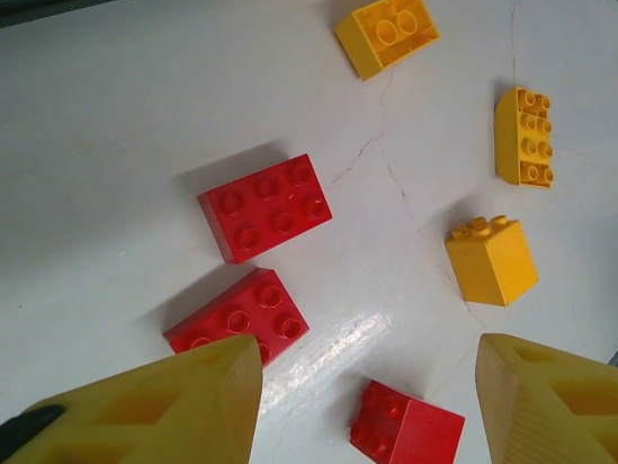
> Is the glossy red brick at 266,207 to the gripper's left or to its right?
left
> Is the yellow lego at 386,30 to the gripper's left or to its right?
right
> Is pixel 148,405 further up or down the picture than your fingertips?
down
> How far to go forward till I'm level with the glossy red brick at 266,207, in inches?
around 3.7 inches
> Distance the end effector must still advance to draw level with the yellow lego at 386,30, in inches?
around 6.9 inches
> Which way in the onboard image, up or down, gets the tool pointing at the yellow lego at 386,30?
up
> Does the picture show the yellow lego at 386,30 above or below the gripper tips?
above
